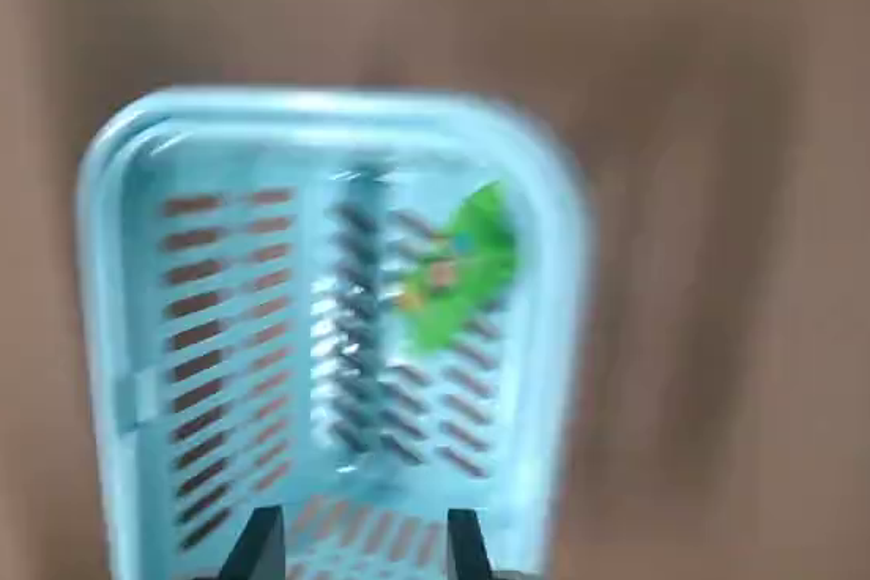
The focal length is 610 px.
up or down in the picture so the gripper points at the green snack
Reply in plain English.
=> It has to go up to point at the green snack.
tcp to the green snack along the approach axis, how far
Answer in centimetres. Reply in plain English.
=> 24cm forward.
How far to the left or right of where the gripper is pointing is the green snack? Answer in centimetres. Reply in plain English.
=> It's 5cm to the right.
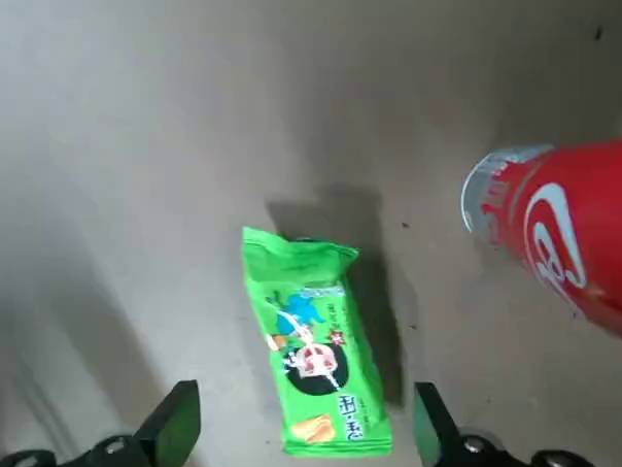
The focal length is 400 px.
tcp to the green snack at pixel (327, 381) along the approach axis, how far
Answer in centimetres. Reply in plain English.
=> 4cm forward.
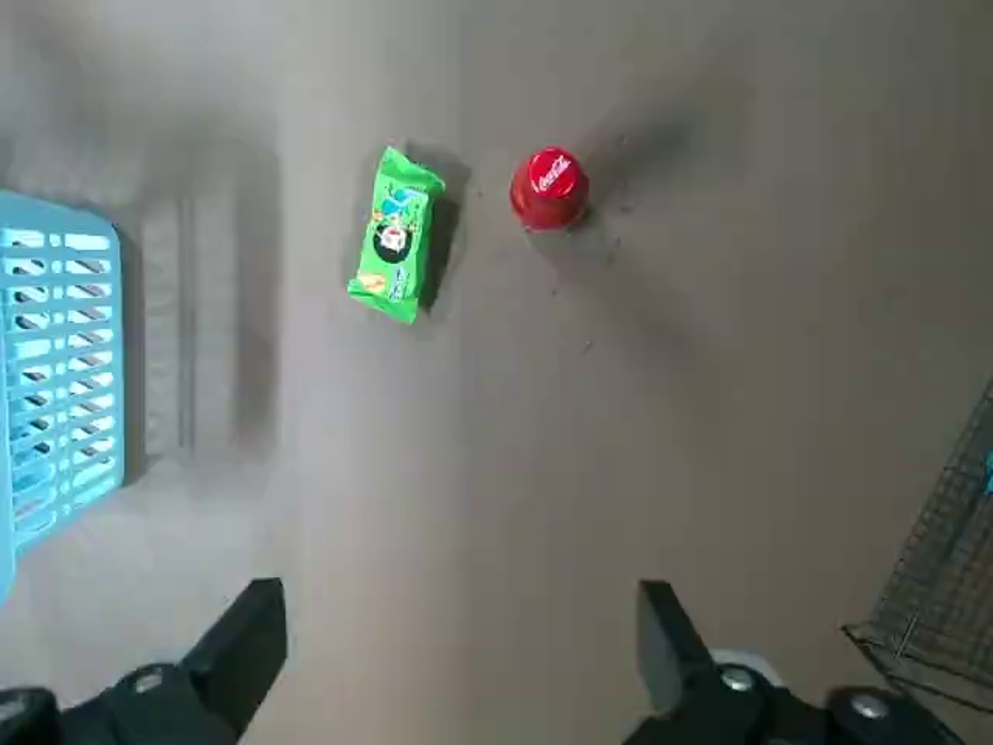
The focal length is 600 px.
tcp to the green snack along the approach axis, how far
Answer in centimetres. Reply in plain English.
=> 34cm forward.
